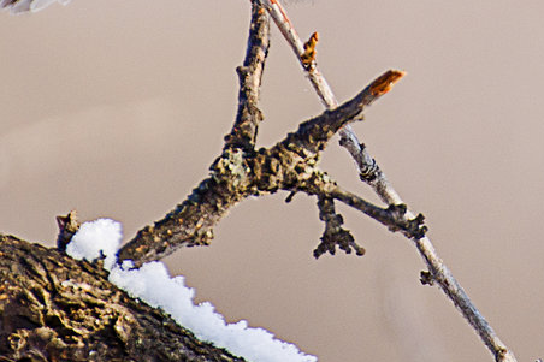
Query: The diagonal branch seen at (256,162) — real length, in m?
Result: Maybe 0.062 metres.
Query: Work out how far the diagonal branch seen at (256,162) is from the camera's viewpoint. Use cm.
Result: Maybe 27.9 centimetres.
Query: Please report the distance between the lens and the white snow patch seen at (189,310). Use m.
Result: Close to 0.290 metres.
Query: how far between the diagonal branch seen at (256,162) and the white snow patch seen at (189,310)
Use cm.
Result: Straight line: 3.5 centimetres.
